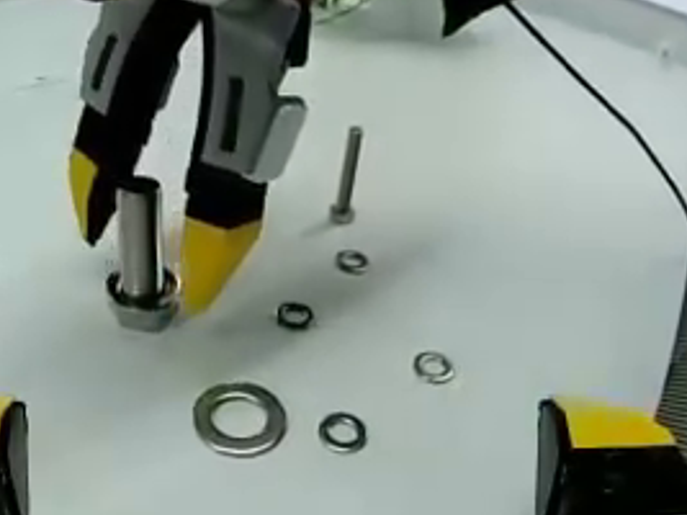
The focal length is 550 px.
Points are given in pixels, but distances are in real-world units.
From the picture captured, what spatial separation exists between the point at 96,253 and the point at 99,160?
71 mm

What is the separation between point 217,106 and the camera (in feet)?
0.609

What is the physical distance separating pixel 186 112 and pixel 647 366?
1.351 ft

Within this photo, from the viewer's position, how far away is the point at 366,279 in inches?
11.74

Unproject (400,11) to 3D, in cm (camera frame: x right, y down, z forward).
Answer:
(10.5, -41.0, 85.6)

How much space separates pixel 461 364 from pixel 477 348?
0.051 feet

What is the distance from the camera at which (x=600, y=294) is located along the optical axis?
322 mm

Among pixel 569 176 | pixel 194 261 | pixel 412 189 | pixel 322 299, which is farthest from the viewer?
pixel 569 176

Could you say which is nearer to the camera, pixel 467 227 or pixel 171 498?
pixel 171 498

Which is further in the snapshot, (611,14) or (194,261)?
(611,14)

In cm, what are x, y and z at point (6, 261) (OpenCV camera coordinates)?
(-17.4, 0.7, 24.6)

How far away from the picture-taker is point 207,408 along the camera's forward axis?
204mm

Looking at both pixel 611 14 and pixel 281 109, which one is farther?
pixel 611 14

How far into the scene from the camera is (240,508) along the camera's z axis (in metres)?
0.171

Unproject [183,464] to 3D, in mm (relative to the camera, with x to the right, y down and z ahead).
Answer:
(-54, 76, 181)

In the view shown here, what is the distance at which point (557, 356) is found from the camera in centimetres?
26.7

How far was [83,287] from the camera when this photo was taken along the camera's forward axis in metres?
0.246

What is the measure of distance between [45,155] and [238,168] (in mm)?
237

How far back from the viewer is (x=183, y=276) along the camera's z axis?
0.706ft

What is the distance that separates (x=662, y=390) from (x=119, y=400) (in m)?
0.266

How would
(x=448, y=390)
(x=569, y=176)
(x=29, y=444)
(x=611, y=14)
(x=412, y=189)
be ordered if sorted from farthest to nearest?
(x=611, y=14) → (x=569, y=176) → (x=412, y=189) → (x=448, y=390) → (x=29, y=444)

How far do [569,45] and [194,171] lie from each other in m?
1.186

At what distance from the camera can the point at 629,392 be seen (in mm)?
249
